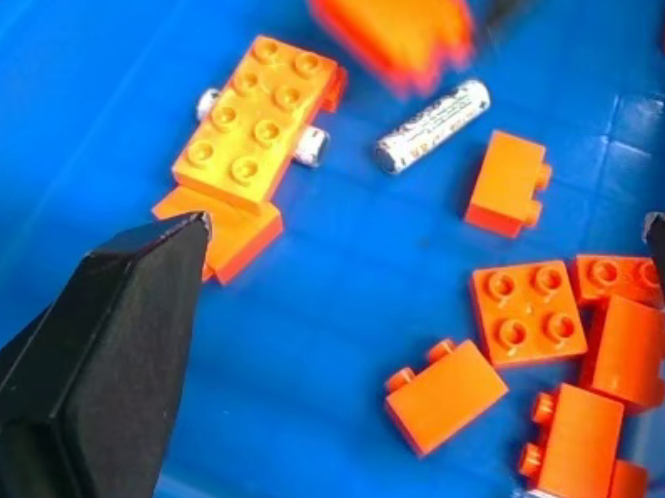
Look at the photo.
depth from camera for the silvery battery
The camera's distance to the silvery battery comes out to 21.6 cm.
The flat orange plate width?
The flat orange plate is roughly 2.8 cm across.
Give the depth of the flat orange plate relative to the camera.
The z-distance from the camera to the flat orange plate is 20.4 cm.
